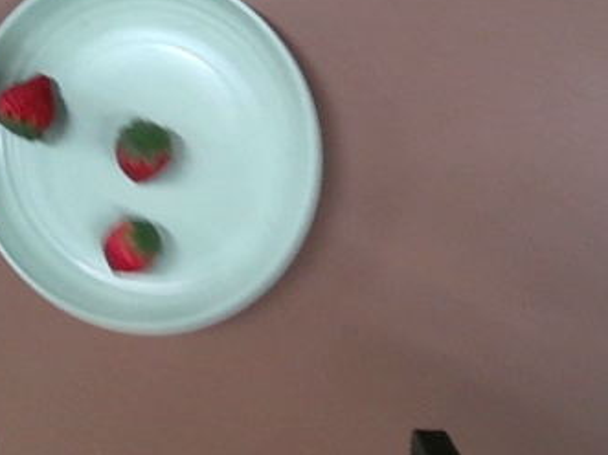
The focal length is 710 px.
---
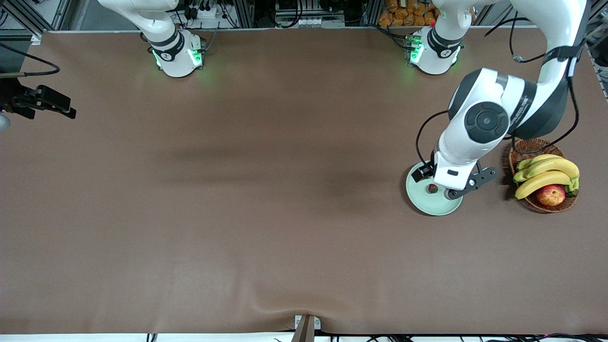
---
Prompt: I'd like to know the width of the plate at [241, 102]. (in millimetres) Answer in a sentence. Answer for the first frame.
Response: The real-world width of the plate at [241, 102] is close to 201 mm.

